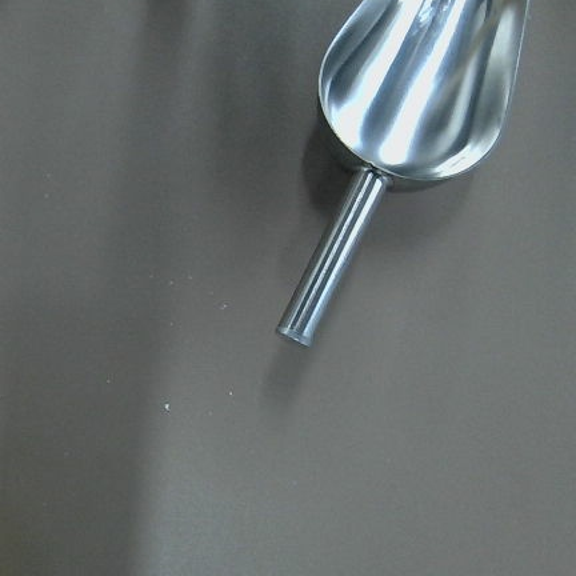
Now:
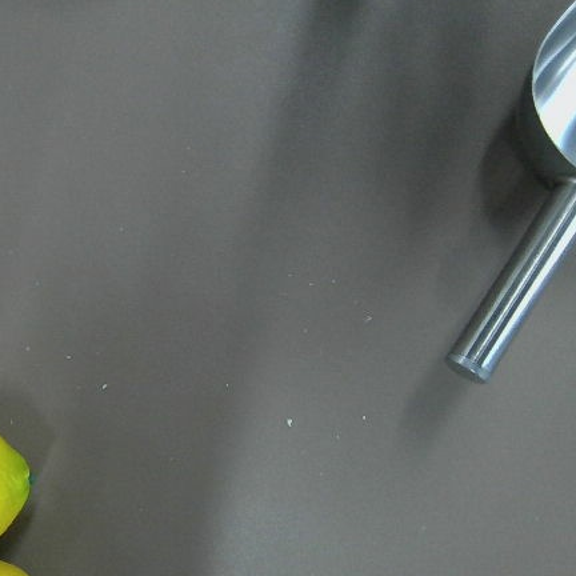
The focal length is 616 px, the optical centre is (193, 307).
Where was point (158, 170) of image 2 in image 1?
[24, 196]
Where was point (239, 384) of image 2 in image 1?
[119, 378]
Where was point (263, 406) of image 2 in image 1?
[142, 394]
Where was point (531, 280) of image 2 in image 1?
[336, 256]
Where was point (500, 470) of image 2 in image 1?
[351, 422]
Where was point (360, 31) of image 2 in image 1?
[186, 57]
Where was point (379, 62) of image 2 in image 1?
[205, 82]
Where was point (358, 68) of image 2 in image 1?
[188, 90]
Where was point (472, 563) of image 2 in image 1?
[338, 507]
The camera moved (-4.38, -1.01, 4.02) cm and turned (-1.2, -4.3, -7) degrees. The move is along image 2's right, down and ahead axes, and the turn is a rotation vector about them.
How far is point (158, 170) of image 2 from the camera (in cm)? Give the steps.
In image 1: (24, 196)
Lens distortion: small
Corrected for the turn = (24, 196) rotated by (1.2, 4.3, 7) degrees = (87, 168)
Shift in x = 87 − 158 = -71 px
Pixels from centre = 87 − 193 = -106 px
Depth = (focal length × move right − pixels from centre × move ahead) ÷ shift = (616 × (-4.38) − (-106) × 4.02) ÷ (-71) = (-2698.08 − (-426.12)) ÷ (-71) = -2271.96 ÷ (-71) = 32.0 cm
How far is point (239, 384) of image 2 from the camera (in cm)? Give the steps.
In image 1: (119, 378)
Lens distortion: small
Corrected for the turn = (119, 378) rotated by (1.2, 4.3, 7) degrees = (158, 358)
Shift in x = 158 − 239 = -81 px
Pixels from centre = 158 − 193 = -35 px
Depth = (focal length × move right − pixels from centre × move ahead) ÷ shift = (616 × (-4.38) − (-35) × 4.02) ÷ (-81) = (-2698.08 − (-140.7)) ÷ (-81) = -2557.38 ÷ (-81) = 31.6 cm
